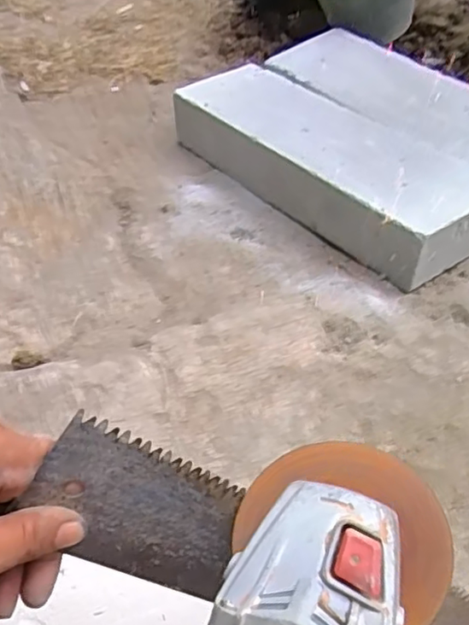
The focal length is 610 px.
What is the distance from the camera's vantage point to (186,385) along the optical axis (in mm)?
751

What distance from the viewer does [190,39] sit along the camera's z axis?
4.993 feet

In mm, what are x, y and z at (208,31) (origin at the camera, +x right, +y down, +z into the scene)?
(-63, -649, 1539)

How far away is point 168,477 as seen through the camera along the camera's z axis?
0.279m

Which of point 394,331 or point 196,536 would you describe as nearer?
point 196,536

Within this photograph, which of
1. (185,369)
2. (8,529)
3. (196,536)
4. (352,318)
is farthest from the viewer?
(352,318)

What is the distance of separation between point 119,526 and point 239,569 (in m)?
0.081

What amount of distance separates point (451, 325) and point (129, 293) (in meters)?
0.457

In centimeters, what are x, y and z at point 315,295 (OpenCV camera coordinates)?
(11.5, -2.0, 88.6)

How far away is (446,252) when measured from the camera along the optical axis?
902 millimetres

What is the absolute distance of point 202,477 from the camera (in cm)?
28.6

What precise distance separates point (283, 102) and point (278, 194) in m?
0.185

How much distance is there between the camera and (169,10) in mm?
1624

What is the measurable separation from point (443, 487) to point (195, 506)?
0.459m

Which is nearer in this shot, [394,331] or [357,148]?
[394,331]

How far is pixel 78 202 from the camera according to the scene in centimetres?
106.0

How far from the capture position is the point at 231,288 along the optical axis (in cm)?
91.8

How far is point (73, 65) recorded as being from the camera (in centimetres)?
142.7

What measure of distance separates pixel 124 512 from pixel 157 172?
0.956 metres

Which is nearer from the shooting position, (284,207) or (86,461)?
(86,461)

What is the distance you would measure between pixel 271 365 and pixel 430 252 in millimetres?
285

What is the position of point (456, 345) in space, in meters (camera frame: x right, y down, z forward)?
(0.287, 0.046, 0.800)

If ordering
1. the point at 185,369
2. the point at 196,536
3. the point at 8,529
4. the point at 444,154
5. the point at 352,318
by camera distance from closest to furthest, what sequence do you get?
the point at 8,529 → the point at 196,536 → the point at 185,369 → the point at 352,318 → the point at 444,154
